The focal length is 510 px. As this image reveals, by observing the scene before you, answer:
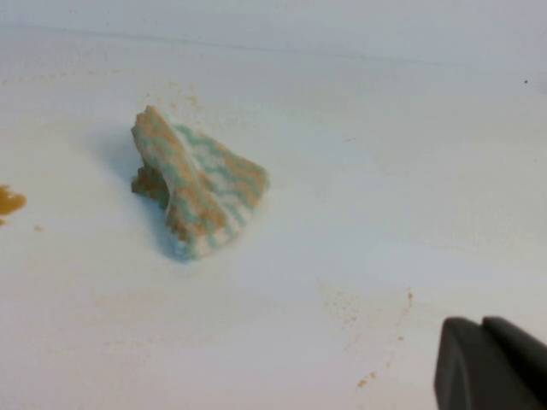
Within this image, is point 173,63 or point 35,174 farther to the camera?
point 173,63

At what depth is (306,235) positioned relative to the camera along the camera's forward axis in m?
0.319

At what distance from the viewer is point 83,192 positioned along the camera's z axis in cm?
33.8

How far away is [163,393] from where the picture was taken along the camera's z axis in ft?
0.792

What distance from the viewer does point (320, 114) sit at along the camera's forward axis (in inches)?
16.50

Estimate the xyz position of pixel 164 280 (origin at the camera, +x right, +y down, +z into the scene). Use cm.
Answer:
(-5.7, 3.9, 28.8)

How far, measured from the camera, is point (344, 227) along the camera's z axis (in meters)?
0.328

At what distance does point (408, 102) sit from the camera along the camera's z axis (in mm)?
440

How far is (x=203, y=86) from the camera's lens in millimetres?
440

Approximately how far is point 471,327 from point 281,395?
0.157 meters

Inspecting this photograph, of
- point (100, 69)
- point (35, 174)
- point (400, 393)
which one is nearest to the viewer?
point (400, 393)

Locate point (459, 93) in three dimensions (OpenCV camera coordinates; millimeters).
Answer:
(169, -103, 456)

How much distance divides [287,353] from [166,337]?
62 mm

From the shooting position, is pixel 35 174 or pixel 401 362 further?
pixel 35 174

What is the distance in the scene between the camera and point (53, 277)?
0.941 feet

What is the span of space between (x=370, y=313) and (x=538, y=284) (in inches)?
4.20

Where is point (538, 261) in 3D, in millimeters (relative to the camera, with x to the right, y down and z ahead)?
(166, 31, 319)

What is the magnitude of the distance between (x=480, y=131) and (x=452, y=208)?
105 millimetres

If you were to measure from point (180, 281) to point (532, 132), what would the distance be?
313 mm

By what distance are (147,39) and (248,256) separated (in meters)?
0.287

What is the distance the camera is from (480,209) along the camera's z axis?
1.148 feet

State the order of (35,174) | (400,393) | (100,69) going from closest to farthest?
1. (400,393)
2. (35,174)
3. (100,69)

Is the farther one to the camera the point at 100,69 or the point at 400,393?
the point at 100,69
